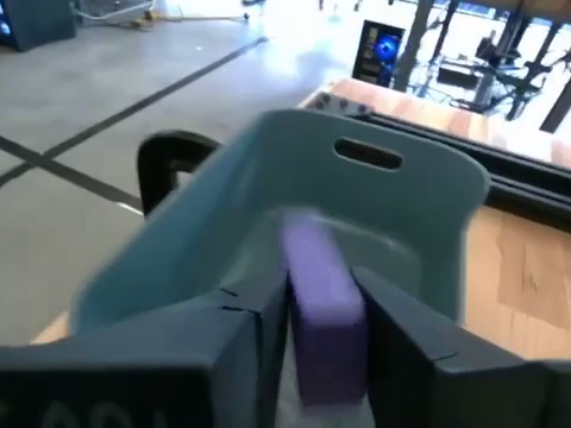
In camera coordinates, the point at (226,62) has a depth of 2.68 meters.
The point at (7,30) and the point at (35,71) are 0.41 meters apart.
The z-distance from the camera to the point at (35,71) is 2.27 meters.
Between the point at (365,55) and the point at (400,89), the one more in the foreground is the point at (400,89).
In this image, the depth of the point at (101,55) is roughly 2.54 meters.
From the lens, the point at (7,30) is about 2.39 meters away.
